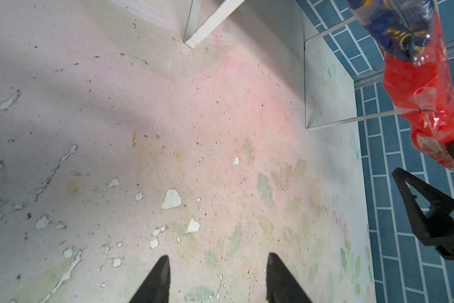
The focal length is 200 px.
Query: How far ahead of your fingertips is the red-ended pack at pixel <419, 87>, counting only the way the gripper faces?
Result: approximately 13.8 cm
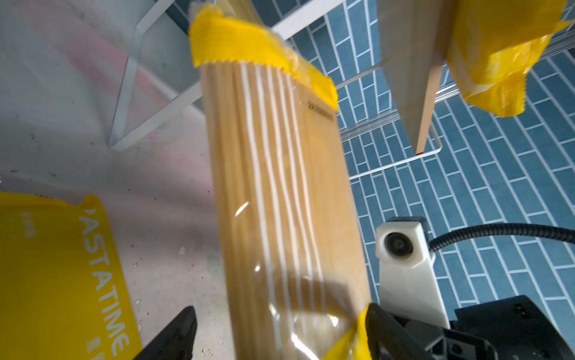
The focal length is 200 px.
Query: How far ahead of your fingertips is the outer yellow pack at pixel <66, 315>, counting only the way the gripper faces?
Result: approximately 4.0 cm
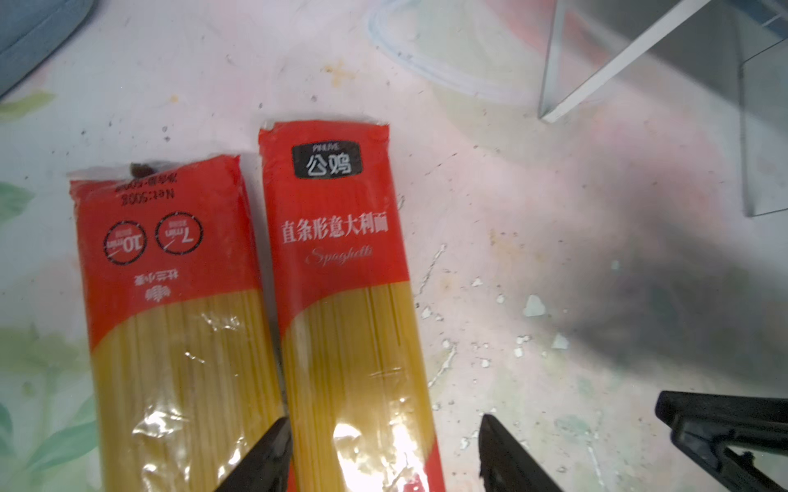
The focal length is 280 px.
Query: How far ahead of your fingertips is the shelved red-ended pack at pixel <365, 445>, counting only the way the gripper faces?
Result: approximately 3.2 cm
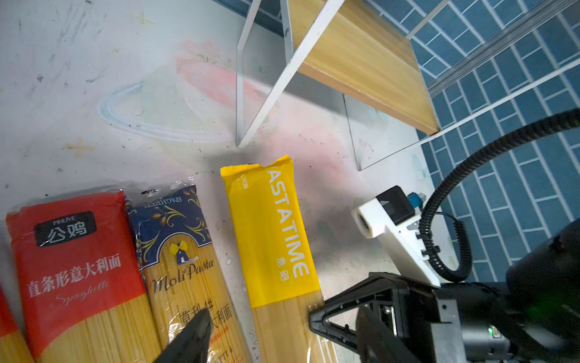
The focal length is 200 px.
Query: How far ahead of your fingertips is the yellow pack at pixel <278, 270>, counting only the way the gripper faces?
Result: approximately 9.2 cm
